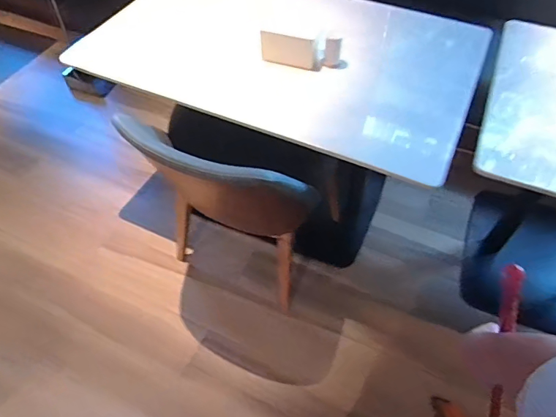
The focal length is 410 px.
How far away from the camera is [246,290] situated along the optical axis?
5.621 ft

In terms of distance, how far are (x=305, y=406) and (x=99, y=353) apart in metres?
0.808

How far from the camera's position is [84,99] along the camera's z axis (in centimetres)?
261.3

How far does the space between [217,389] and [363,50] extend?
159.5 centimetres

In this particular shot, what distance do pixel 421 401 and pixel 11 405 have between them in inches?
57.67

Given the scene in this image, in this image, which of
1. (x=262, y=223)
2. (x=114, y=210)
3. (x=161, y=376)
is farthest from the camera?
(x=114, y=210)

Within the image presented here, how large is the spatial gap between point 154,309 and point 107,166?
89.5 cm

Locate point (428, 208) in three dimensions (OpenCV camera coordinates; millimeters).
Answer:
(671, 2, 1819)

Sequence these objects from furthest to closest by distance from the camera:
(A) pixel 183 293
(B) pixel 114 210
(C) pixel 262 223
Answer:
(B) pixel 114 210, (A) pixel 183 293, (C) pixel 262 223

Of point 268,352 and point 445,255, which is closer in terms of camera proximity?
point 268,352

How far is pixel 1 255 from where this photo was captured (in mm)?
1835

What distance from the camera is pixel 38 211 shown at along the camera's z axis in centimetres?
199.7

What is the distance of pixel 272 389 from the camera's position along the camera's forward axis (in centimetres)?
147.7

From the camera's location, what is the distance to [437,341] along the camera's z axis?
152.3cm

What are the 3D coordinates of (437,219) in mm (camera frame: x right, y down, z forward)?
(715, 48, 1830)

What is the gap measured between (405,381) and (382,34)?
1.425 metres

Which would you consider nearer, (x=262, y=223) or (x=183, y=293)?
(x=262, y=223)

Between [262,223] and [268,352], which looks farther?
[268,352]

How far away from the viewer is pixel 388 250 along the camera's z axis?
1887mm

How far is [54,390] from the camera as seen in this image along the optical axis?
1.524 metres

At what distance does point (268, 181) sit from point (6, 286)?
1.409 meters

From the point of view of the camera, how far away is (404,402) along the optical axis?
1483 millimetres

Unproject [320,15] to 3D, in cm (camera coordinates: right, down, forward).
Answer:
(18.9, -86.2, 184.1)
